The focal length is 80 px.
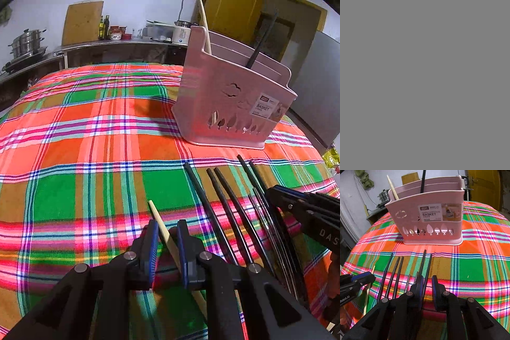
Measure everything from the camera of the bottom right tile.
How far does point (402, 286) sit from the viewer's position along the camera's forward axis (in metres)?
0.130

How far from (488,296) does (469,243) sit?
11.2 centimetres

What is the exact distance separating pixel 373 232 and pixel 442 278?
0.358 metres

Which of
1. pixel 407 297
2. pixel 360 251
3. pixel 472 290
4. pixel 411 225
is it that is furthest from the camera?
pixel 360 251

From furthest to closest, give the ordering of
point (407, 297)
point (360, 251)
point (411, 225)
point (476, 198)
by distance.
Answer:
point (476, 198) > point (360, 251) > point (411, 225) > point (407, 297)

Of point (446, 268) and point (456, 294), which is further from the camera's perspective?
point (446, 268)

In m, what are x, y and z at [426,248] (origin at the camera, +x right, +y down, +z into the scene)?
(0.003, -0.014, 0.174)

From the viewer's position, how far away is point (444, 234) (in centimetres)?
15.3

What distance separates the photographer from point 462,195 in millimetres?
85

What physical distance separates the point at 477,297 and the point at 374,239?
0.344m

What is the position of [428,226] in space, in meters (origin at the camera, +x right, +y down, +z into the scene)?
(0.007, -0.054, 0.148)

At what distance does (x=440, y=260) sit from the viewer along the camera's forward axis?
145 mm

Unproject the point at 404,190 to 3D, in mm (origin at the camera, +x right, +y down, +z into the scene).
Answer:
(-56, -171, 156)

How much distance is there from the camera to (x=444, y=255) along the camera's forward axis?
0.150 metres

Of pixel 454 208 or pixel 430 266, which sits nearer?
pixel 454 208

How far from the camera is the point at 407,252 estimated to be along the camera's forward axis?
0.582 ft

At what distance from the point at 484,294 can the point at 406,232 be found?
194 millimetres

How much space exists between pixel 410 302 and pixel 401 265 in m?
0.101

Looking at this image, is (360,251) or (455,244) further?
(360,251)

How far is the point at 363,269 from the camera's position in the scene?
0.184 metres

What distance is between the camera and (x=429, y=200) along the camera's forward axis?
0.103 meters

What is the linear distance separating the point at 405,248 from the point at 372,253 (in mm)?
124

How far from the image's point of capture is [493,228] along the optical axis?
16.1 cm
